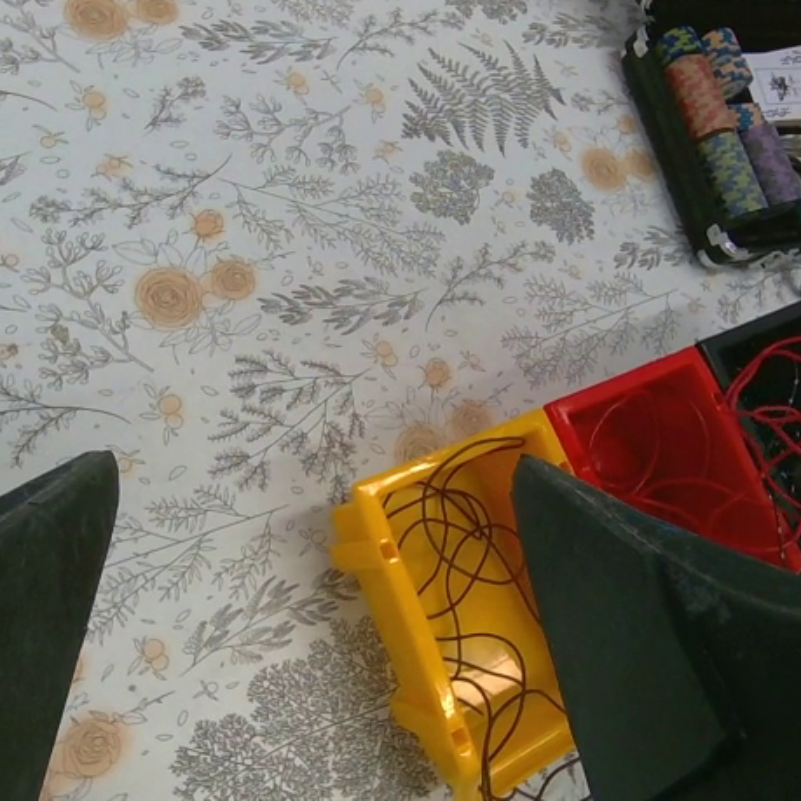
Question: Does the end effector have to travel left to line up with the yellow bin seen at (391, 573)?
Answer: no

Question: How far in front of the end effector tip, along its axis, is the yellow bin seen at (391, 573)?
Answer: 0.056 metres

